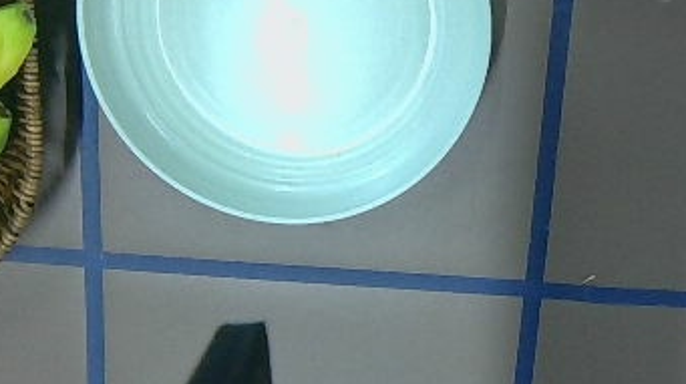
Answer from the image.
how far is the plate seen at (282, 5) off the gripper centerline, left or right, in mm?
119 mm to the left

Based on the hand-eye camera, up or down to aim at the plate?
up

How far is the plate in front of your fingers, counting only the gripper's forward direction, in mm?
315 mm

